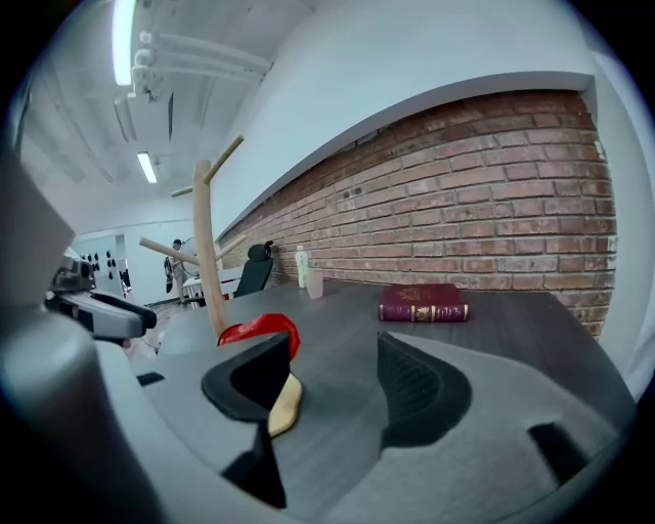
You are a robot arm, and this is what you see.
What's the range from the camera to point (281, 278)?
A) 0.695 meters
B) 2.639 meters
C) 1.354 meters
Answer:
C)
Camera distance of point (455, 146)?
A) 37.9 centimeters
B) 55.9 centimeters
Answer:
A)
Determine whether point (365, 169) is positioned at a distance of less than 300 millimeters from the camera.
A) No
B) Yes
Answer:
A)
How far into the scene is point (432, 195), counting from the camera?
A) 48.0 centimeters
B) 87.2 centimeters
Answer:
A)
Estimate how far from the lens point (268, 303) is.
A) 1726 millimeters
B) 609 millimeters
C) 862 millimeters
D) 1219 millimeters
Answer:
B)
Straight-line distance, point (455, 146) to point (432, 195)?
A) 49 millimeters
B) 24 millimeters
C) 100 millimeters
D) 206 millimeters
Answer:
D)
